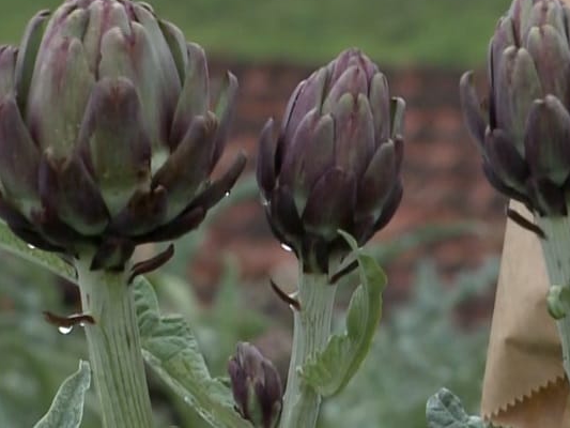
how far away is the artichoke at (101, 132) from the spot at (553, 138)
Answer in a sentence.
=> The real-world distance between the spot at (553, 138) and the artichoke at (101, 132) is approximately 15.9 cm.
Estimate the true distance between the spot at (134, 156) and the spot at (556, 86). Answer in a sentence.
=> The vector from the spot at (134, 156) to the spot at (556, 86) has a length of 15.0 cm.
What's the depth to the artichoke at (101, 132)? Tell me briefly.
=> The artichoke at (101, 132) sits 92.2 cm from the camera.
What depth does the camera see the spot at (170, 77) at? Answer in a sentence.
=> The spot at (170, 77) appears at a camera distance of 94.4 cm.
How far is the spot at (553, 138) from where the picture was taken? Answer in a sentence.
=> The spot at (553, 138) appears at a camera distance of 95.1 cm.
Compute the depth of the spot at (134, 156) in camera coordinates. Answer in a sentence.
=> Relative to the camera, the spot at (134, 156) sits at a depth of 93.3 cm.
